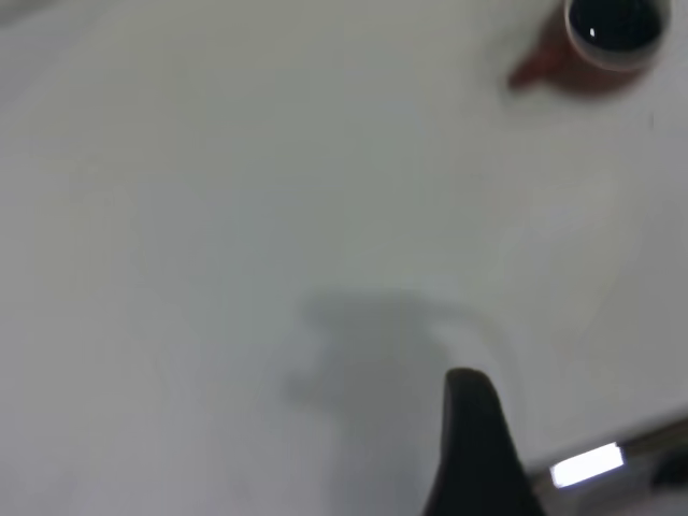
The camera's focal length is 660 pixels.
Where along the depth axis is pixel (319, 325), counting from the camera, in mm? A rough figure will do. Estimated at 567 millimeters.
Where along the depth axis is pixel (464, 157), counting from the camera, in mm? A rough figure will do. Estimated at 560 millimeters.
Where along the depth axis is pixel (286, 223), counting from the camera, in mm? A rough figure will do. Estimated at 574 millimeters.
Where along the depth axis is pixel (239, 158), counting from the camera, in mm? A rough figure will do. Estimated at 580 millimeters.
